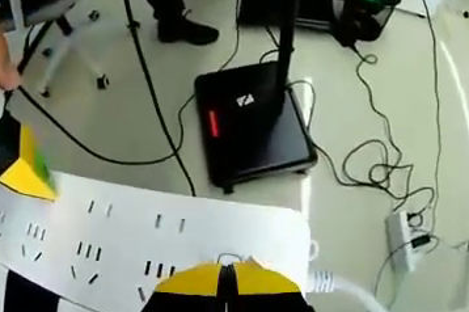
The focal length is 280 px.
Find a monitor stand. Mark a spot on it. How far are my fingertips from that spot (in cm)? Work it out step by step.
Where the fingertips would meet: pixel (249, 251), depth ~ 12.8 cm
Monitor stand: pixel (256, 135), depth ~ 92.0 cm
Ahead = object depth - fingertip depth = 92.0 - 12.8 = 79.2 cm
Right of the fingertips ~ 8.6 cm
Down from the fingertips ~ -6.6 cm
Distance = sqrt(ahead**2 + right**2 + down**2) = sqrt(79.2**2 + 8.6**2 + (-6.6)**2) = 79.9 cm
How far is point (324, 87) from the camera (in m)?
1.071
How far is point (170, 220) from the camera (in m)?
0.132
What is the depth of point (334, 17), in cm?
115.9
